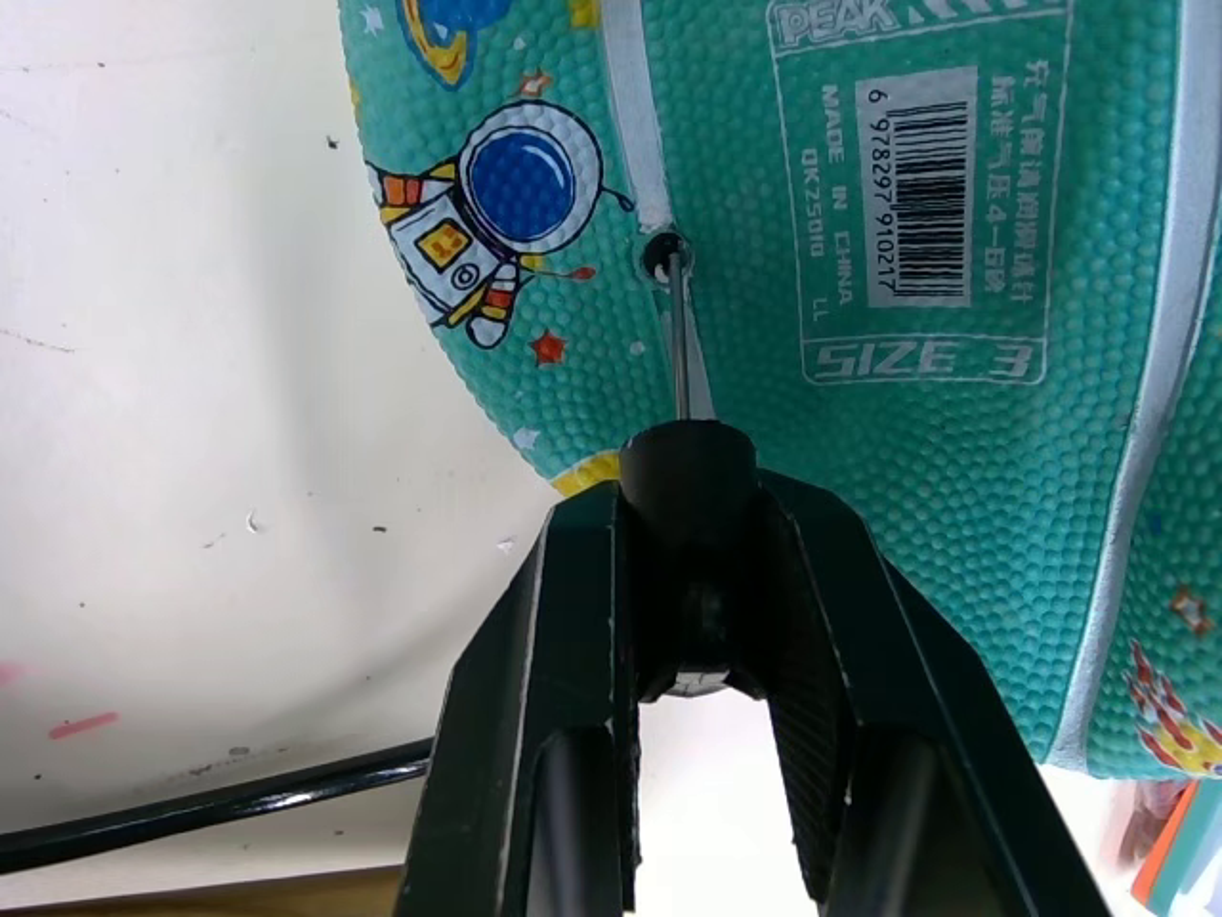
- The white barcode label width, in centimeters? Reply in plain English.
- Around 1.3 cm, I'd say.
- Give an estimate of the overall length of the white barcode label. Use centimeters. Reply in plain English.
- Around 2.9 cm, longest side.
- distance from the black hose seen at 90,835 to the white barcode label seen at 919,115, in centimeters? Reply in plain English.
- It's about 19.8 cm.
